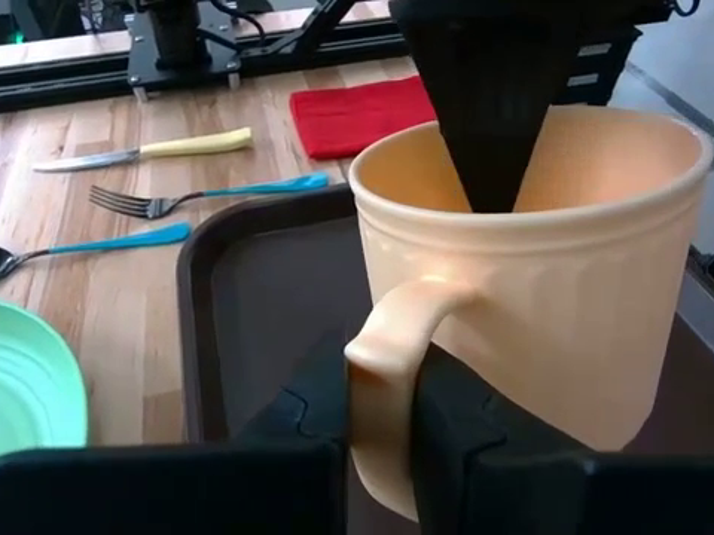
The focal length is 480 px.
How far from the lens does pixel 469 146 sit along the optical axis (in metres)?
0.15

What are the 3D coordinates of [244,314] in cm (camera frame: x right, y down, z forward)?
(-8.2, 3.4, 34.7)

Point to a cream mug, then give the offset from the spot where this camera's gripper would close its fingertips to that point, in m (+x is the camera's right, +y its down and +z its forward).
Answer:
(533, 283), offset (0.030, -0.017, -0.010)

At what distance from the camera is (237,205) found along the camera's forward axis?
392mm

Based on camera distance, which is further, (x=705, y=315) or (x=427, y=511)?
(x=705, y=315)

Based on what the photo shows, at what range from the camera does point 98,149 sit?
1.597 ft

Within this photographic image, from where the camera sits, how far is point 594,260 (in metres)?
0.10

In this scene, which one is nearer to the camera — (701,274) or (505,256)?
(505,256)

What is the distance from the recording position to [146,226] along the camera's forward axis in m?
0.41

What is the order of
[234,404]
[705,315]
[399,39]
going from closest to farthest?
[234,404] < [705,315] < [399,39]

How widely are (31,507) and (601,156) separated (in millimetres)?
159

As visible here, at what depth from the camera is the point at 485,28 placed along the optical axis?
0.13 m

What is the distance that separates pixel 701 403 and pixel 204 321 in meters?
0.32

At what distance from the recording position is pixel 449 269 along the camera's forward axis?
104 millimetres

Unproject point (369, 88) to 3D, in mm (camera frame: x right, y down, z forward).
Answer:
(13, -202, 546)

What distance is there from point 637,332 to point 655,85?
2762mm

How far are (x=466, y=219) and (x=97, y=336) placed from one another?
32.1cm

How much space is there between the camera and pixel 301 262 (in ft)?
1.25
